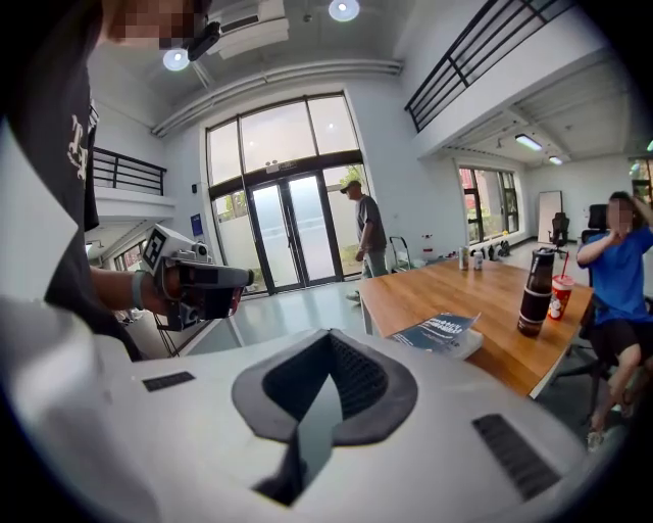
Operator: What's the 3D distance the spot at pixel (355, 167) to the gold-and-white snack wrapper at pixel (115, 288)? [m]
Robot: not in the image
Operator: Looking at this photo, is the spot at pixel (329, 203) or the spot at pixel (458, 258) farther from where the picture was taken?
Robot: spot at pixel (329, 203)
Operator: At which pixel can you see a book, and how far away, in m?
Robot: (442, 329), 0.36 meters
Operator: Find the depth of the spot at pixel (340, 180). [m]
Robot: 3.12
